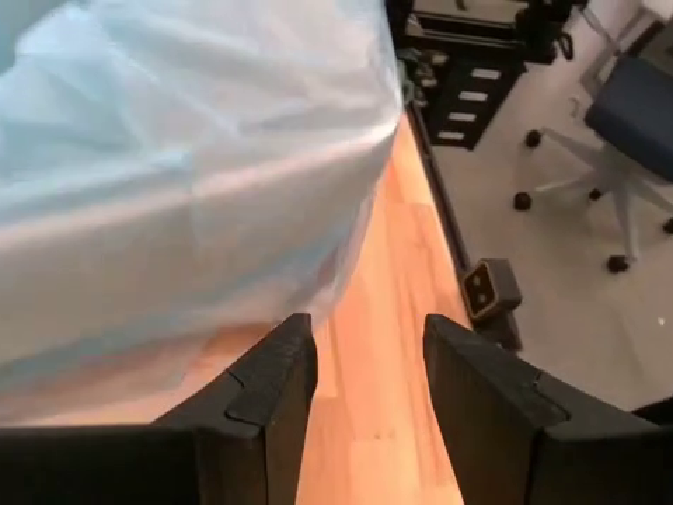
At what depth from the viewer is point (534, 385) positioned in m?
0.070

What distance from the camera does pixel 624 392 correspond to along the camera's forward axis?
53.51 inches

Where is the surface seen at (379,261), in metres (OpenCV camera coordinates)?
(0.042, 0.009, 0.457)

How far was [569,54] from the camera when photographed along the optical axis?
0.725 meters

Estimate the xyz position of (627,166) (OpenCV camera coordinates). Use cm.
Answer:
(103.9, -30.8, 162.7)

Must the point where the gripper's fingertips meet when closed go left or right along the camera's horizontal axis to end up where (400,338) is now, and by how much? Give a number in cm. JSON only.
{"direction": "right", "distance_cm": 4.9}

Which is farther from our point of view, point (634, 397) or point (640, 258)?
point (640, 258)

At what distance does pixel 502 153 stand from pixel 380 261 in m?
1.568

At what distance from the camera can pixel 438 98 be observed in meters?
0.742

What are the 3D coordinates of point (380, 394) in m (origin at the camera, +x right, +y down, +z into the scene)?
(0.037, 0.120, 0.382)

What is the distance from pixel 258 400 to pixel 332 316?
0.351 metres

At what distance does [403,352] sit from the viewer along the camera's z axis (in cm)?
40.8

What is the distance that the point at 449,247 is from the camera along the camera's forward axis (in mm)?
485

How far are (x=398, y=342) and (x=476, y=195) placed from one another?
1.374 m

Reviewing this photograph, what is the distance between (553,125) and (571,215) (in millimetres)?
501

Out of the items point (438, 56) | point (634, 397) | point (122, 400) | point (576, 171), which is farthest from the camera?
point (576, 171)

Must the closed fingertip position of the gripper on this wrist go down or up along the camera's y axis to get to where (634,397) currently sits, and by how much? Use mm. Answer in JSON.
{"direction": "down", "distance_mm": 414}

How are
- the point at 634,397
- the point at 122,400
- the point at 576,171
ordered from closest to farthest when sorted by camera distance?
1. the point at 122,400
2. the point at 634,397
3. the point at 576,171

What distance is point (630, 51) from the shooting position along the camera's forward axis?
5.166 feet

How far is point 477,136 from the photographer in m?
0.820

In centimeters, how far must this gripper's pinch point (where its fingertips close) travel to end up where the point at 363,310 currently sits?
31.6

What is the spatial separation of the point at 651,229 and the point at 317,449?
1.917 meters

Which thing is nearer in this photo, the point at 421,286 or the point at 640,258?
the point at 421,286

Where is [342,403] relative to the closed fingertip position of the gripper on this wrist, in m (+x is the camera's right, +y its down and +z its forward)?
(-0.004, 0.104, 0.262)

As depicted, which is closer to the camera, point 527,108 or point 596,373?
point 596,373

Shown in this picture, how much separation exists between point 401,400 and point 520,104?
1990 millimetres

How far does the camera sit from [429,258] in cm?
47.2
